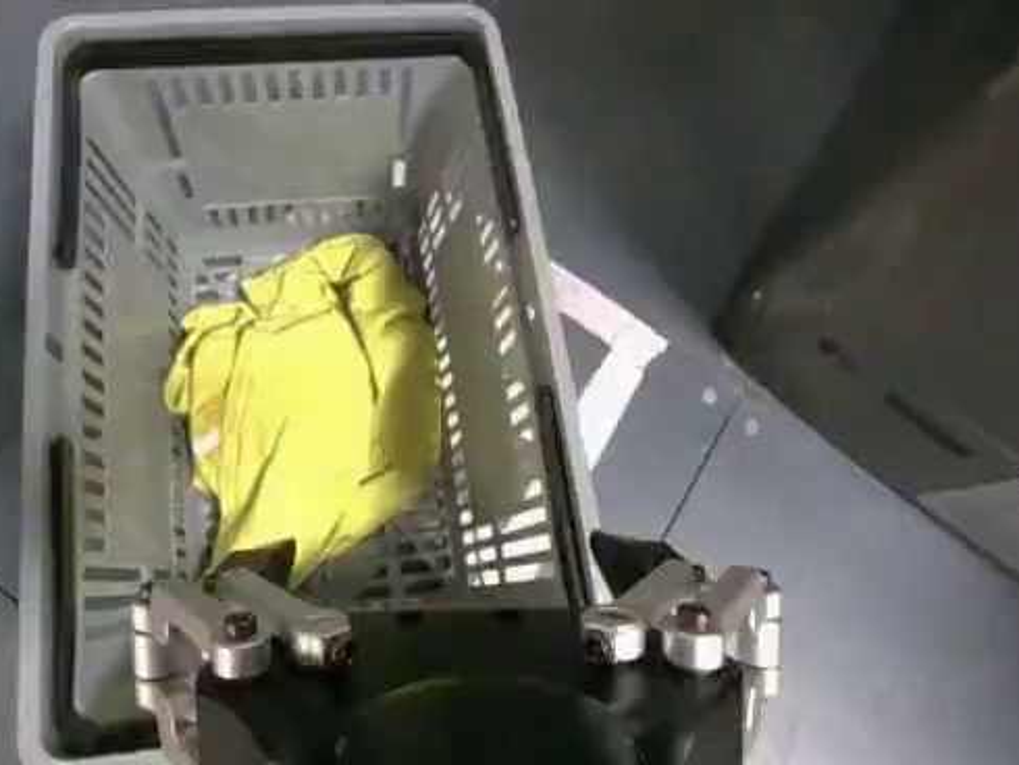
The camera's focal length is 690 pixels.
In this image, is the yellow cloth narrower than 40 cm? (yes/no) yes
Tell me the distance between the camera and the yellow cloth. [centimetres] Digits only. 55.5
